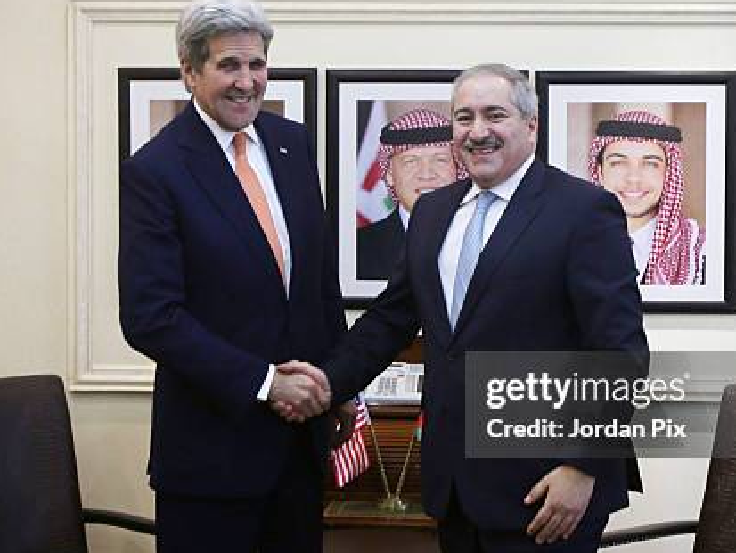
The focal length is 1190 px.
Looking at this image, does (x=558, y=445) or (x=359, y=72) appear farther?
(x=359, y=72)

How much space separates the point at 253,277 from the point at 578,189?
0.70 metres

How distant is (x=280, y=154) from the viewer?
266 cm

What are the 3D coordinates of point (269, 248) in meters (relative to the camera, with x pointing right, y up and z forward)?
(-0.21, 0.06, 2.54)

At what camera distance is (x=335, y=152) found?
143 inches

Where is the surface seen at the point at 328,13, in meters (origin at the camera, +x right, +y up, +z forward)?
(-0.12, 0.79, 3.60)

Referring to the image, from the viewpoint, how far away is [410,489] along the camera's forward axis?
3.35 meters

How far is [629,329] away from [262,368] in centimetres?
75

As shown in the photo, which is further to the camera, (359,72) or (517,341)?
(359,72)

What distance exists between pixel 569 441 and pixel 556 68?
1539mm

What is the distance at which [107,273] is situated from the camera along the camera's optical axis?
3.69 meters

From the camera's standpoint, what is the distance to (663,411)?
370cm

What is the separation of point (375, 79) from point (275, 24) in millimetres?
348

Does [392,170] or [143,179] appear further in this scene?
[392,170]

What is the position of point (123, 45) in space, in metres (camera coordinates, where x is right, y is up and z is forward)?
(-0.75, 0.71, 3.66)

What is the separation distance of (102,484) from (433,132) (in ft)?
4.93

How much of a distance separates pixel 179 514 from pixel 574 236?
1.02 m

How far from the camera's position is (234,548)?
2522 millimetres

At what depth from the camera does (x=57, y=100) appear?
3672 millimetres

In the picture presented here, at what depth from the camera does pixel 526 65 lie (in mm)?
3603

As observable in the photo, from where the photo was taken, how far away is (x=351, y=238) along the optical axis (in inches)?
144
